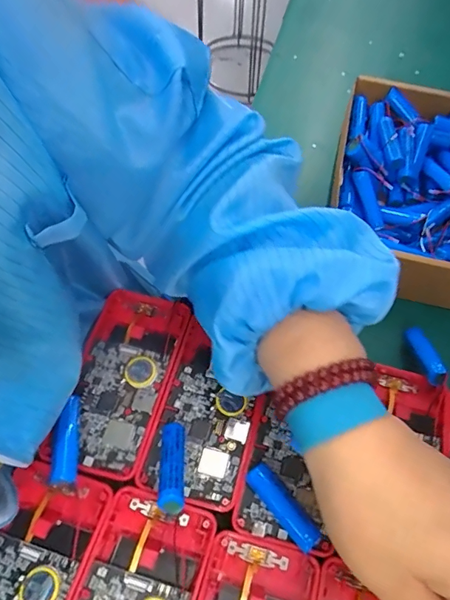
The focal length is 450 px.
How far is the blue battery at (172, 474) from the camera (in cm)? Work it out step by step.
Edges: (171, 422), (170, 516)
True span ≈ 5.4 cm
Apparent span = √((171 − 170)² + (516 − 422)²) = 94 px
Depth = focal length × true span / apparent span = 450 × 5.4 / 94 = 25.9 cm
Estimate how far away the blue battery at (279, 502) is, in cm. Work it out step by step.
Edges: (251, 468), (316, 547)
True span ≈ 6.0 cm
Apparent span = √((316 − 251)² + (547 − 468)²) = 102 px
Depth = focal length × true span / apparent span = 450 × 6.0 / 102 = 26.5 cm
